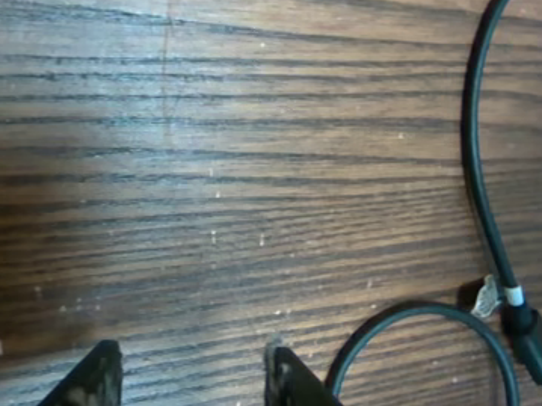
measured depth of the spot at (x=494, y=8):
147 millimeters.
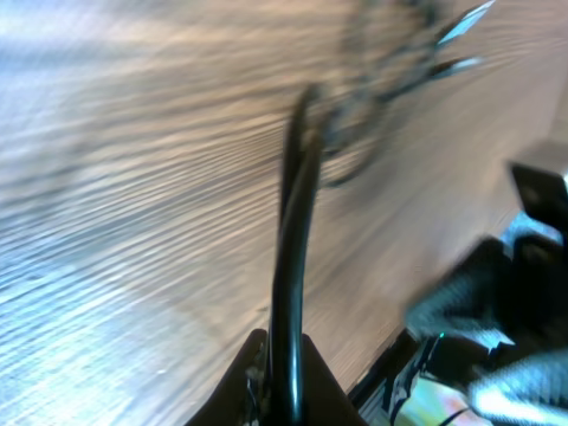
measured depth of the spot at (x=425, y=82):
303 millimeters.
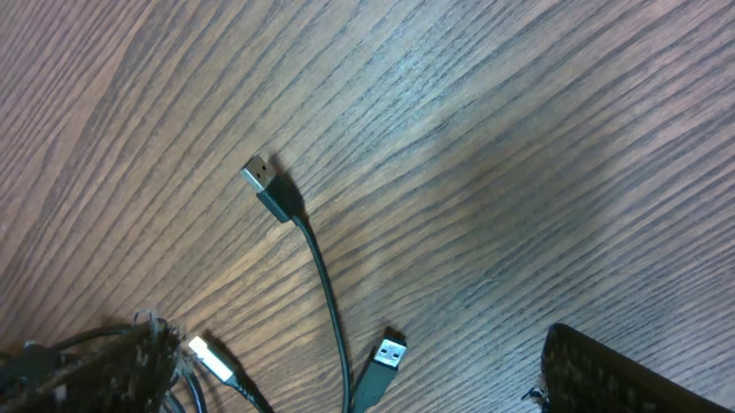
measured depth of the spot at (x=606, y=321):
152 millimeters.
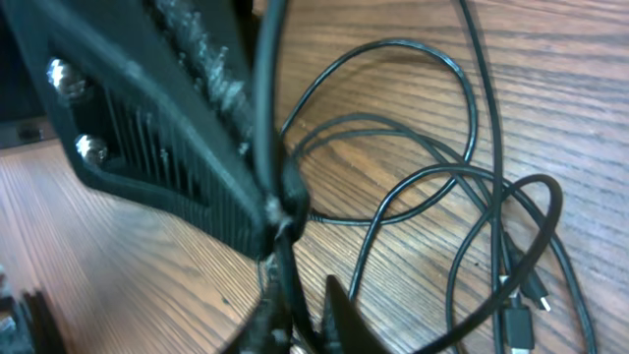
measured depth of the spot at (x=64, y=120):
84 millimeters.
